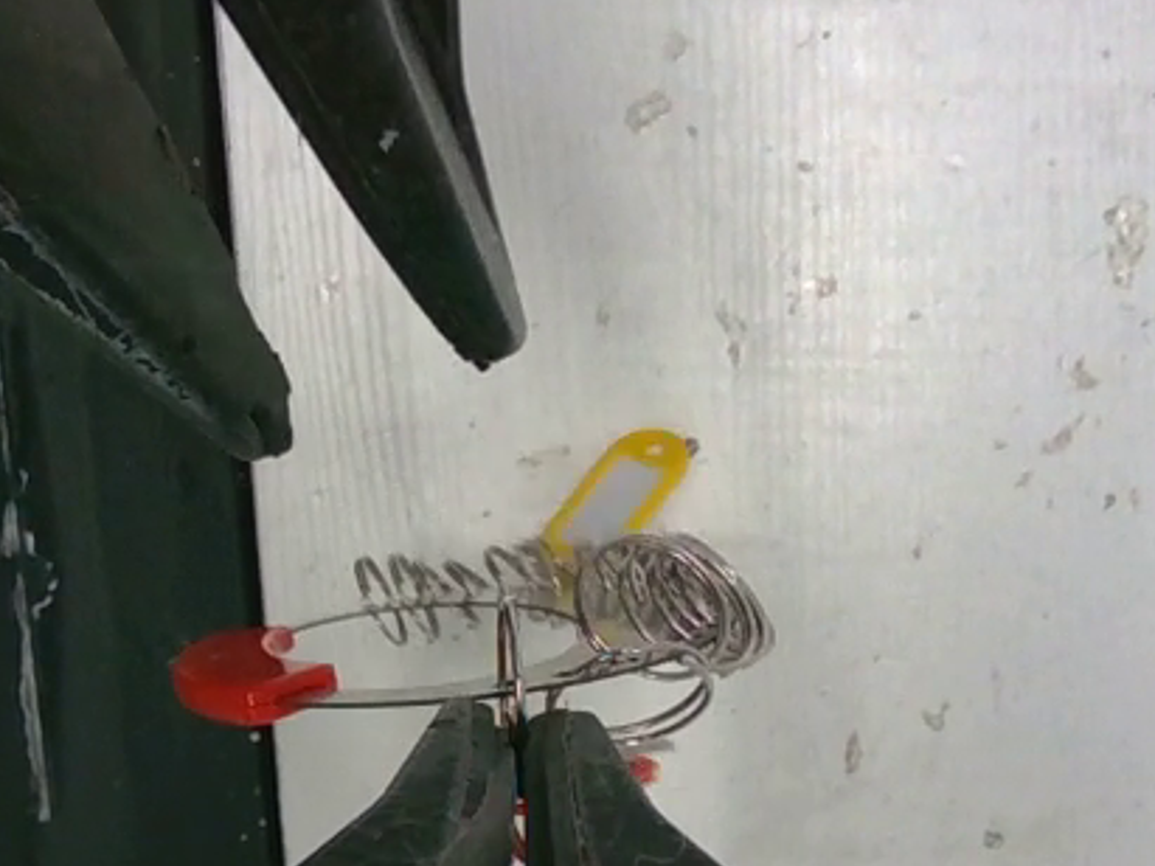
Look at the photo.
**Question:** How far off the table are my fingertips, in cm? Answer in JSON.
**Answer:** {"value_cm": 17.5}

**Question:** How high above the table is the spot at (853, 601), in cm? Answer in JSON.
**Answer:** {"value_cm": 0.0}

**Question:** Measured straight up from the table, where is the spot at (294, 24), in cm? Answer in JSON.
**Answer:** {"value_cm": 22.1}

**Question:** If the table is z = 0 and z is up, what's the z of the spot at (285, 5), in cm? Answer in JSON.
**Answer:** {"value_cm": 22.2}

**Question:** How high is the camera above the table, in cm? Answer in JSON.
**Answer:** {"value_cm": 32.0}

